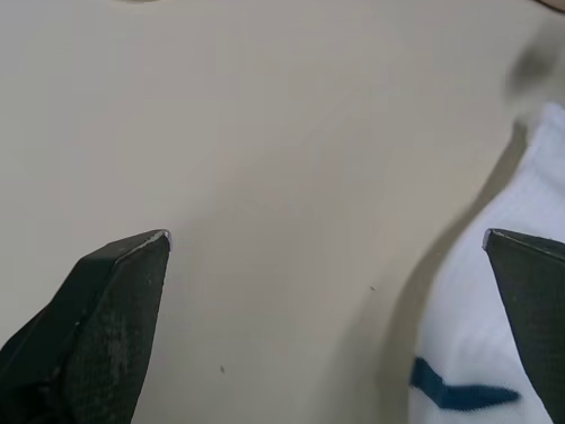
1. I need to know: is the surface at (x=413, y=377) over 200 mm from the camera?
no
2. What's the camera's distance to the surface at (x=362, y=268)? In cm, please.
16.1 cm.
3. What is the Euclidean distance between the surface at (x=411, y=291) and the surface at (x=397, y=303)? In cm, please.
Straight line: 0.8 cm.
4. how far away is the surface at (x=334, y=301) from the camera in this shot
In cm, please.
Around 15.1 cm.
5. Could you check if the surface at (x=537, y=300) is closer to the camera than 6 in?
yes
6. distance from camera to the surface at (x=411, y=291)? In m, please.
Estimated at 0.159 m.
